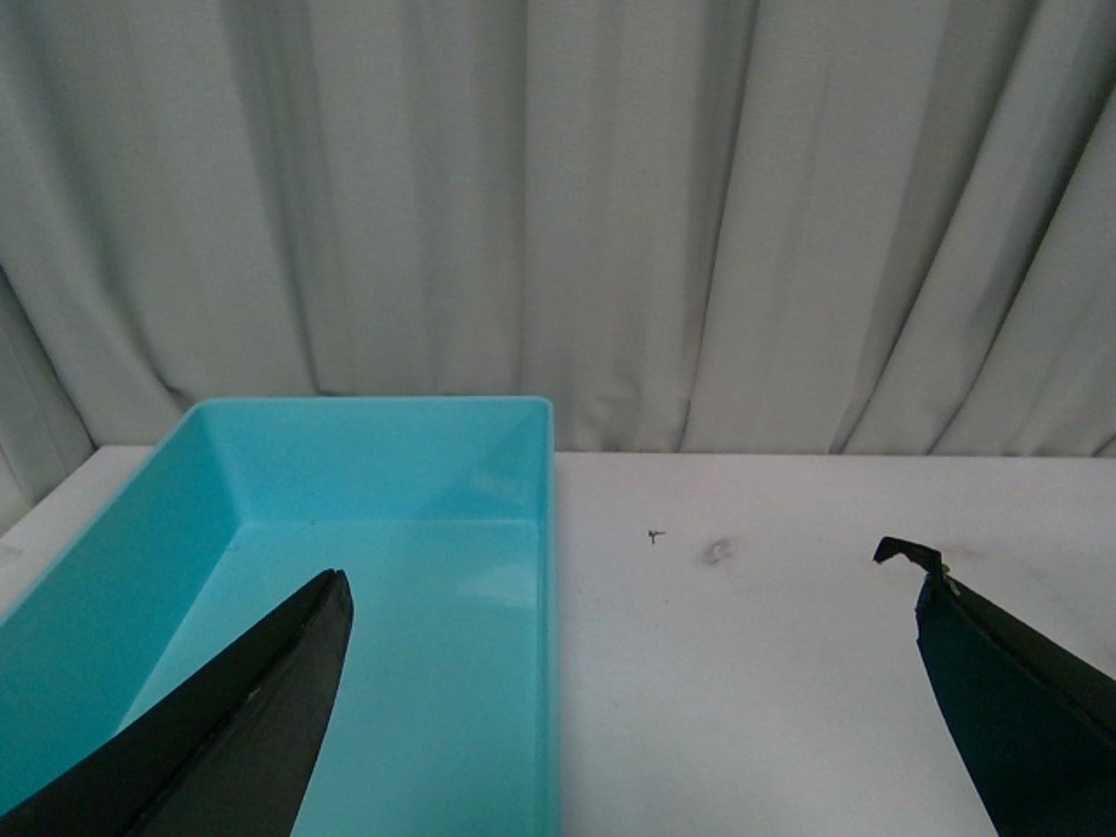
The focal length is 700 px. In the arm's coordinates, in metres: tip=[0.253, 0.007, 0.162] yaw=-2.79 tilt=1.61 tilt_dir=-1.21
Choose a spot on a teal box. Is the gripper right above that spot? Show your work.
Teal box: pixel (438, 506)
Spot straight below the gripper: below the image
Gap right in the image ≈ -0.093 m
Gap up in the image ≈ 0.350 m
Image right, in the arm's axes = (cos(yaw), sin(yaw)) = (cos(-2.79), sin(-2.79)) = (-0.939, -0.344)
Image up, in the arm's axes = (-sin(yaw), cos(yaw)) = (0.344, -0.939)
Move = gap right × image right + gap up × image up = -0.093 × (-0.939, -0.344) + 0.350 × (0.344, -0.939) = (0.208, -0.297) m
New position = tip + move = (0.253, 0.007) + (0.208, -0.297) = (0.461, -0.290) m
Length of the move = √(0.208² + (-0.297)²) = 0.363 m
Lined up (within 0.02 m)? 0.363 ≥ 0.02, so no
